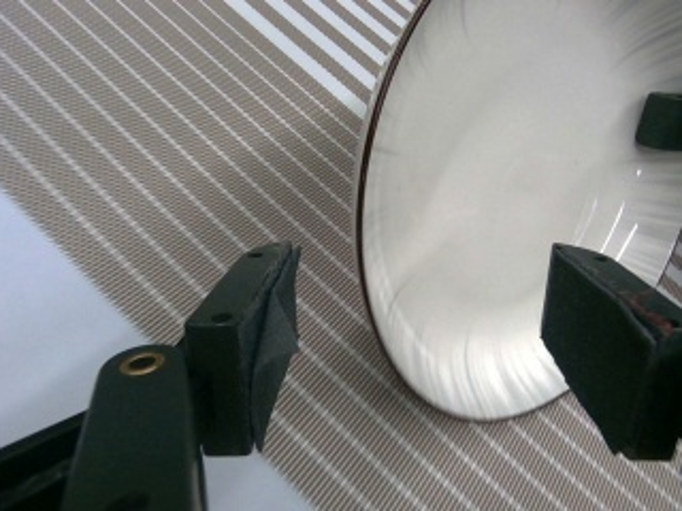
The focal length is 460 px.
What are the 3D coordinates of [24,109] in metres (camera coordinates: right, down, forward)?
(-0.132, -0.061, 0.202)

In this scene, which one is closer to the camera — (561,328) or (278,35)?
(561,328)

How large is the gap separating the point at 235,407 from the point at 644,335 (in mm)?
65

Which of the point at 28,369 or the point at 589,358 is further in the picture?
the point at 28,369

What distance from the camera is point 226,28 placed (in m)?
0.258

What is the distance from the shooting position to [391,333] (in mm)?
151

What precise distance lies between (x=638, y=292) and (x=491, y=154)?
0.367 feet

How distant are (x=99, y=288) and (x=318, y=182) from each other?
0.336 feet

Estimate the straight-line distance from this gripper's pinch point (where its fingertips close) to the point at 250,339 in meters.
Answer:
0.050

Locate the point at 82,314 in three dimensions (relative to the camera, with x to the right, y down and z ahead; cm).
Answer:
(-9.1, 2.1, 16.9)

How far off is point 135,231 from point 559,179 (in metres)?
0.180

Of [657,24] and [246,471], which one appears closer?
[246,471]

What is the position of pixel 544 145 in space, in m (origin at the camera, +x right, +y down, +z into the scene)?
(0.086, -0.047, 0.190)

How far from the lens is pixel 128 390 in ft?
0.212

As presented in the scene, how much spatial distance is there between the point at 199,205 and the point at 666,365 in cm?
17.8

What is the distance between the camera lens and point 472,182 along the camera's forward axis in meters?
0.176

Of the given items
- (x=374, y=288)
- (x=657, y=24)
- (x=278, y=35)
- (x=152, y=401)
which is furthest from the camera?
(x=278, y=35)

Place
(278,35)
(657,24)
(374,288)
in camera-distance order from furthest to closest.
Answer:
(278,35) → (657,24) → (374,288)

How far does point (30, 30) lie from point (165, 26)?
5.9cm

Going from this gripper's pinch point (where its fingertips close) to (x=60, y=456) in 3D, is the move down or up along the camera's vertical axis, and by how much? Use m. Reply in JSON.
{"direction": "down", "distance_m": 0.020}

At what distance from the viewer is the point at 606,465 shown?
18.9cm

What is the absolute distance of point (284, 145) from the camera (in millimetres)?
228

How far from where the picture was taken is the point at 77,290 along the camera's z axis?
0.566 feet

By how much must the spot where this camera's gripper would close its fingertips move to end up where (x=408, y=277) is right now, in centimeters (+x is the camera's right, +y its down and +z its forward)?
(0.6, 0.0, 4.9)

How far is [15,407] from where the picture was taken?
0.496 feet

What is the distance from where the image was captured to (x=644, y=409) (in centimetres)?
6.8

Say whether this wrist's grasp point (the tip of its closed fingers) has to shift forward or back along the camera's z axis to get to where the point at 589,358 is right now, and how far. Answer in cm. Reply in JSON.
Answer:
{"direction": "back", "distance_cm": 3.0}
